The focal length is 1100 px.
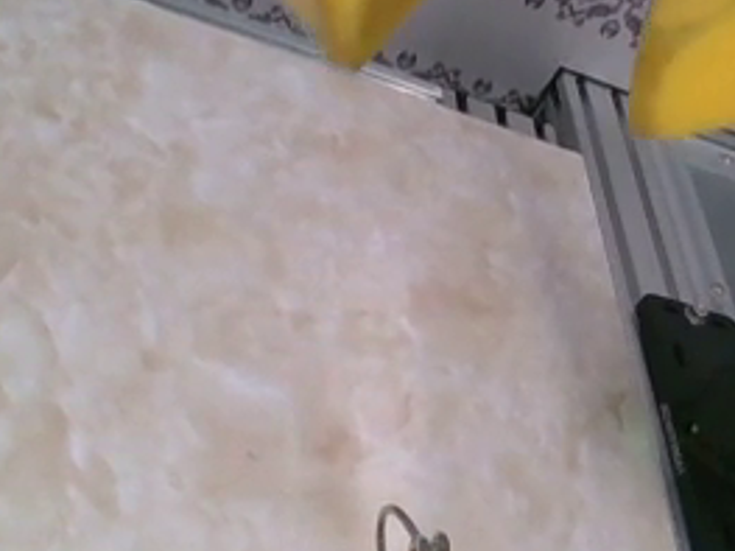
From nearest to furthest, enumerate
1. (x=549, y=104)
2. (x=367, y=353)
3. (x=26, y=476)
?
(x=26, y=476) < (x=367, y=353) < (x=549, y=104)

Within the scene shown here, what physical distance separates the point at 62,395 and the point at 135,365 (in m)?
0.034

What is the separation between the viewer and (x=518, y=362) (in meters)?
0.554

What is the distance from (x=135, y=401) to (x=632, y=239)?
345 millimetres

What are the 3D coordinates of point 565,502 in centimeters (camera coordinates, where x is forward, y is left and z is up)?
(50.2, -9.2, -10.4)

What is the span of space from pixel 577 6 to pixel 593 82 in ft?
0.212

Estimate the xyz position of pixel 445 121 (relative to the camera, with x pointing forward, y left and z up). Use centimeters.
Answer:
(67.1, -4.9, 9.4)

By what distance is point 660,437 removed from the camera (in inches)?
22.00

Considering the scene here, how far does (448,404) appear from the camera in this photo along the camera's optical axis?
1.690ft

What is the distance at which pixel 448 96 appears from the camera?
72.5 centimetres

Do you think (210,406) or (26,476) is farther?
(210,406)

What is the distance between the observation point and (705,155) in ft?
2.548

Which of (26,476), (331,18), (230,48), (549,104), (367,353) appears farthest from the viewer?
(549,104)

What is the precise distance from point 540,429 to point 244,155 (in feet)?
0.676

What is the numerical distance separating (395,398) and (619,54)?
37.1 centimetres

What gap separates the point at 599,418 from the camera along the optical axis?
1.803ft

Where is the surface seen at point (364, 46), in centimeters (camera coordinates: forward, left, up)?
(12.5, 0.0, 2.6)

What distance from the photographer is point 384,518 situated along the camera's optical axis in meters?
0.453

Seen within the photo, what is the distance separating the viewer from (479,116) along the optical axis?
0.724 metres

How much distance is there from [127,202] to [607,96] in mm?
391

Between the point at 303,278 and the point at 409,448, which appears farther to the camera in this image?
the point at 303,278

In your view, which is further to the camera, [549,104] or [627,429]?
[549,104]

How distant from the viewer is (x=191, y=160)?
55.6 centimetres
